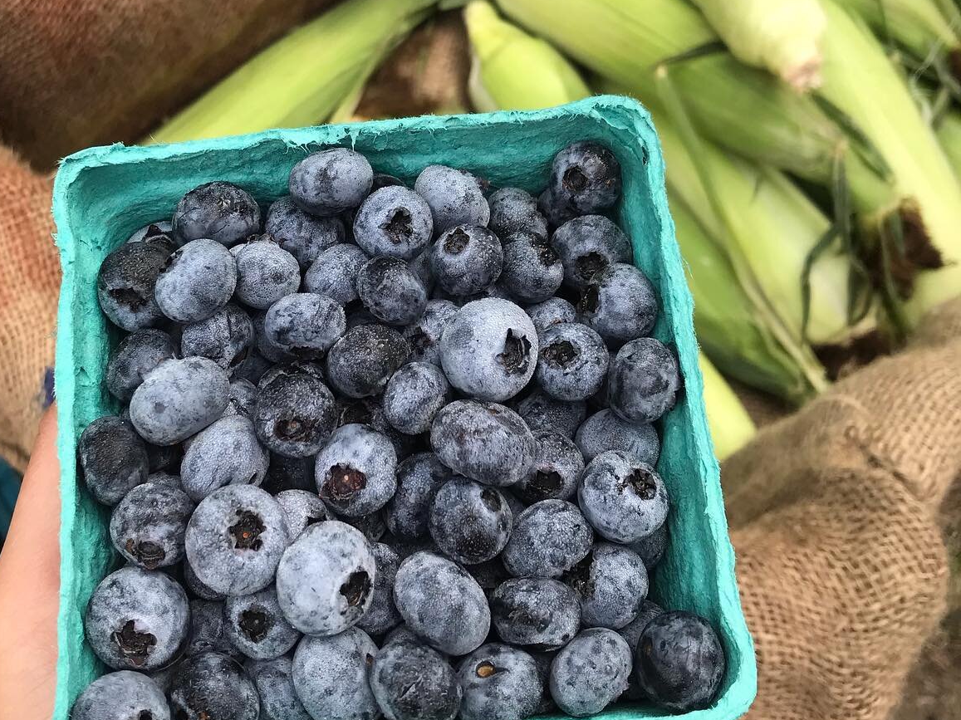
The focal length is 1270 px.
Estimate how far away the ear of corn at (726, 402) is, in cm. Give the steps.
Edge pixels: (701, 349), (727, 458)
True size ≈ 3.5 cm
Size in the image = √((727 - 701)² + (458 - 349)²) = 112 px
Distance from the camera = focal length · true size / size in the image = 1270 · 3.5 / 112 = 39.7 cm
